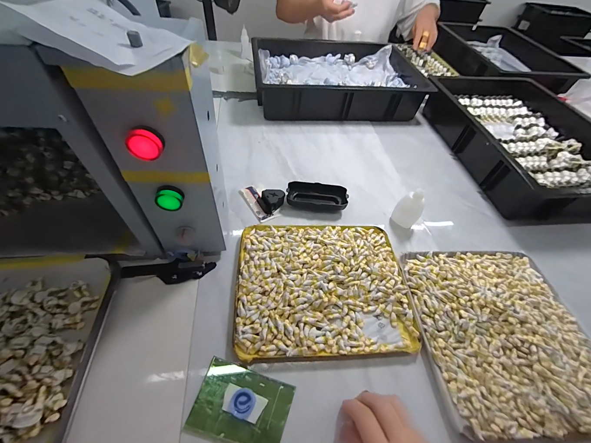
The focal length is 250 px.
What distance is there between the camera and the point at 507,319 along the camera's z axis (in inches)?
13.48

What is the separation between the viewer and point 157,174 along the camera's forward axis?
0.860 ft

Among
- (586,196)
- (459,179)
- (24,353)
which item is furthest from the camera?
(459,179)

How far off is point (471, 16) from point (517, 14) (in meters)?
0.651

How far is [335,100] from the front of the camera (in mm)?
612

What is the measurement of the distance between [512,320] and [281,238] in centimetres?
33.8

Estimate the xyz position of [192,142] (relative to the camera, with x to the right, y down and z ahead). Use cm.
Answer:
(-9.6, -7.4, 23.7)

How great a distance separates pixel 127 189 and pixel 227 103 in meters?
0.479

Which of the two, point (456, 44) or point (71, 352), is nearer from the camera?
point (71, 352)

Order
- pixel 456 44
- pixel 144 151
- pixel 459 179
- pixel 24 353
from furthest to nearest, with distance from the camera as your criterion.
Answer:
pixel 456 44 → pixel 459 179 → pixel 24 353 → pixel 144 151

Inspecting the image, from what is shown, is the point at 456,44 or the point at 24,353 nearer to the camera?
the point at 24,353

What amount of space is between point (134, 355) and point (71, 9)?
35.1 cm

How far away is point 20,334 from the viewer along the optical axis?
11.50 inches

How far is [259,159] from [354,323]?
14.71 inches

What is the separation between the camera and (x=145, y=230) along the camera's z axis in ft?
1.098

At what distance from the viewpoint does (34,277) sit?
13.24 inches

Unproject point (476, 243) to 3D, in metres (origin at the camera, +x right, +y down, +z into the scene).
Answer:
(0.314, 0.038, 0.439)

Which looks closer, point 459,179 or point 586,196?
point 586,196

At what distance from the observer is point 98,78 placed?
0.191 meters

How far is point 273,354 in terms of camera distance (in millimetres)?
311

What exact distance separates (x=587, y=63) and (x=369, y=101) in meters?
0.750

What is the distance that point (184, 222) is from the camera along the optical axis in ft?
1.072

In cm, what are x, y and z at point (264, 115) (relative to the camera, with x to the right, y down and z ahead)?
(-7.7, -26.3, 62.8)
